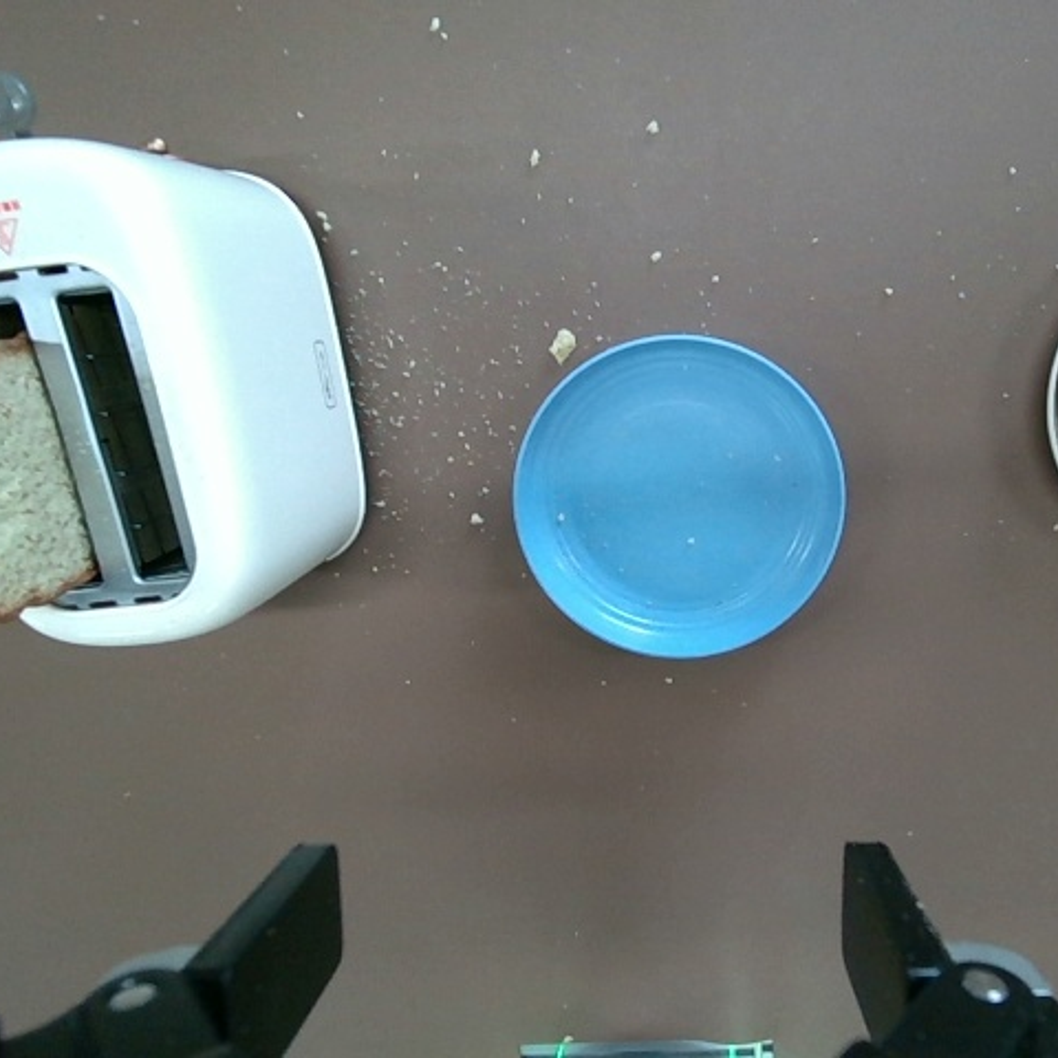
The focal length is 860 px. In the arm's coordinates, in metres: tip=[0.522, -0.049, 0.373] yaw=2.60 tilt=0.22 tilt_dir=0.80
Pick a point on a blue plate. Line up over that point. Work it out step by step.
Blue plate: pixel (677, 483)
Spot straight below the gripper: (661, 457)
Error right in the image: about 0.010 m
Error up in the image: about -0.016 m
Image right, in the arm's axes = (cos(yaw), sin(yaw)) = (cos(2.60), sin(2.60)) = (-0.857, 0.516)
Image up, in the arm's axes = (-sin(yaw), cos(yaw)) = (-0.516, -0.857)
Move = error right * image right + error up * image up = 0.010 * (-0.857, 0.516) + (-0.016) * (-0.516, -0.857) = (0.000, 0.019) m
Goal = tip + move = (0.522, -0.049) + (0.000, 0.019) = (0.522, -0.030) m
Length of the move = sqrt(0.000^2 + 0.019^2) = 0.019 m
Lined up to begin with (within 0.02 m)? 0.019 < 0.02, so yes
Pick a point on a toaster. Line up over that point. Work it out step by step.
Toaster: pixel (164, 285)
Spot straight below the gripper: (661, 457)
Error right in the image: about -0.201 m
Error up in the image: about 0.109 m
Image right, in the arm's axes = (cos(yaw), sin(yaw)) = (cos(2.60), sin(2.60)) = (-0.857, 0.516)
Image up, in the arm's axes = (-sin(yaw), cos(yaw)) = (-0.516, -0.857)
Move = error right * image right + error up * image up = -0.201 * (-0.857, 0.516) + 0.109 * (-0.516, -0.857) = (0.116, -0.197) m
Goal = tip + move = (0.522, -0.049) + (0.116, -0.197) = (0.638, -0.246) m
Length of the move = sqrt(0.116^2 + (-0.197)^2) = 0.229 m
Lined up to begin with (within 0.02 m)? 0.229 >= 0.02, so no
